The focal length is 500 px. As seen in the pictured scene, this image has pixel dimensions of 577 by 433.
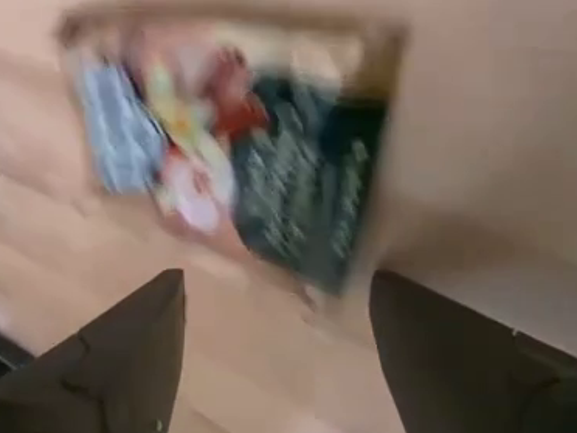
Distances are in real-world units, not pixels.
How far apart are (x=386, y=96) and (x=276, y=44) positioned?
2.2 centimetres

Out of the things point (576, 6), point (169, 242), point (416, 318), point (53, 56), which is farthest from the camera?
point (169, 242)

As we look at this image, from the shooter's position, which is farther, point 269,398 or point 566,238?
point 269,398

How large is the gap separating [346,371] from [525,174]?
0.253ft

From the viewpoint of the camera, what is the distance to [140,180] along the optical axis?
0.406ft

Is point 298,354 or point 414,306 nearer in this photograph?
point 414,306

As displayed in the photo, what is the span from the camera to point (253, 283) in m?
0.137

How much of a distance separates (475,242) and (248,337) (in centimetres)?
8.0

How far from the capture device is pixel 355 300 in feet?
0.396

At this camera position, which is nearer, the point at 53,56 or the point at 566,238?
the point at 566,238

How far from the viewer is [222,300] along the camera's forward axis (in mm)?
149

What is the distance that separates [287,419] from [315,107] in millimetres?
122

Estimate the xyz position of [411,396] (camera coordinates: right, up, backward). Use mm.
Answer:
(22, -32, -93)

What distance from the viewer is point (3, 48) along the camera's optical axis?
0.128m

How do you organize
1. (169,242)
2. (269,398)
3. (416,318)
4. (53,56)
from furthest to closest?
(269,398), (169,242), (53,56), (416,318)

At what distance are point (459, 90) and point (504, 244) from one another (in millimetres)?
30

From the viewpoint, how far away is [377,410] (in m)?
0.143

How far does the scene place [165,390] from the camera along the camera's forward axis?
0.085 m

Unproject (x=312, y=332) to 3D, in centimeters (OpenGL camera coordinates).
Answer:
(0.6, -3.1, -13.7)

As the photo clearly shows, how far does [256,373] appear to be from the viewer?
0.164 m

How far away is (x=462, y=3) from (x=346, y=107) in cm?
2.4

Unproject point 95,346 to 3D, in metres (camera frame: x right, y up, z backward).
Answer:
(-0.026, -0.018, -0.066)

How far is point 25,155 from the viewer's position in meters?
0.155
